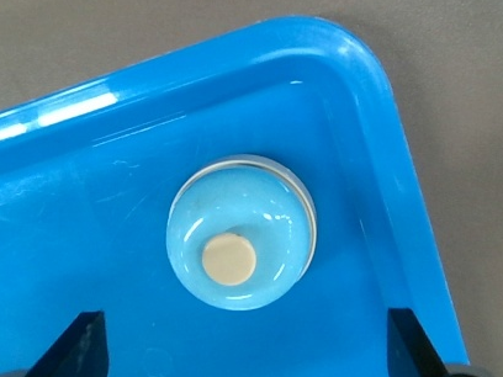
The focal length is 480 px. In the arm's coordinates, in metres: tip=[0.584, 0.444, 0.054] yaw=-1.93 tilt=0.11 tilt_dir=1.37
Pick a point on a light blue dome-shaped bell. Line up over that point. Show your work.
Light blue dome-shaped bell: at (241, 235)
Spot straight below the gripper: (254, 294)
Offset right in the picture ≈ -0.004 m
Offset up in the picture ≈ 0.024 m
Picture right, in the arm's axes = (cos(yaw), sin(yaw)) = (cos(-1.93), sin(-1.93)) = (-0.352, -0.936)
Picture up, in the arm's axes = (-sin(yaw), cos(yaw)) = (0.936, -0.352)
Move = offset right × picture right + offset up × picture up = -0.004 × (-0.352, -0.936) + 0.024 × (0.936, -0.352) = (0.024, -0.005) m
Goal = tip + move = (0.584, 0.444) + (0.024, -0.005) = (0.608, 0.439) m
Length of the move = √(0.024² + (-0.005)²) = 0.025 m
Lined up before the move (within 0.02 m)? 0.025 ≥ 0.02, so no
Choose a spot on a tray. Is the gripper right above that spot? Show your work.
Tray: at (24, 216)
Spot straight below the gripper: (254, 294)
Offset right in the picture ≈ -0.114 m
Offset up in the picture ≈ 0.019 m
Picture right, in the arm's axes = (cos(yaw), sin(yaw)) = (cos(-1.93), sin(-1.93)) = (-0.352, -0.936)
Picture up, in the arm's axes = (-sin(yaw), cos(yaw)) = (0.936, -0.352)
Move = offset right × picture right + offset up × picture up = -0.114 × (-0.352, -0.936) + 0.019 × (0.936, -0.352) = (0.058, 0.100) m
Goal = tip + move = (0.584, 0.444) + (0.058, 0.100) = (0.642, 0.544) m
Length of the move = √(0.058² + 0.100²) = 0.116 m
Lined up (within 0.02 m)? 0.116 ≥ 0.02, so no
